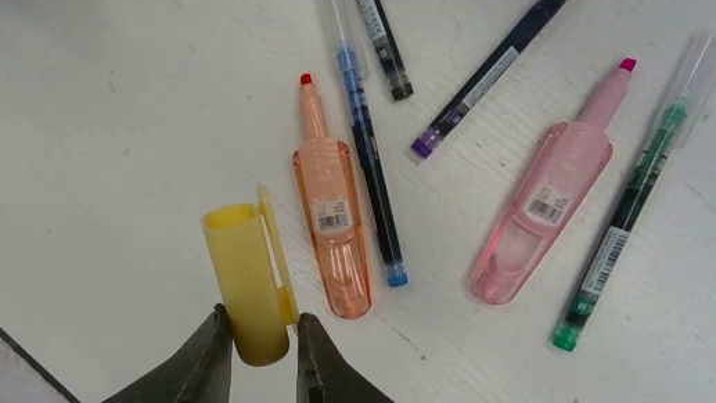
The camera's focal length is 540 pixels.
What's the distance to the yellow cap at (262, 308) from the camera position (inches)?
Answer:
5.3 inches
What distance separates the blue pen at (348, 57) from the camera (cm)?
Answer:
24.6 centimetres
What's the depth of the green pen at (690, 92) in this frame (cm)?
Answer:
22.0 centimetres
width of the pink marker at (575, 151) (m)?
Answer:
0.026 metres
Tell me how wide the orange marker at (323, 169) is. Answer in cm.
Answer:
2.5 centimetres
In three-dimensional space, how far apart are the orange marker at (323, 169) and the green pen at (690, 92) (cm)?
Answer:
15.5 centimetres
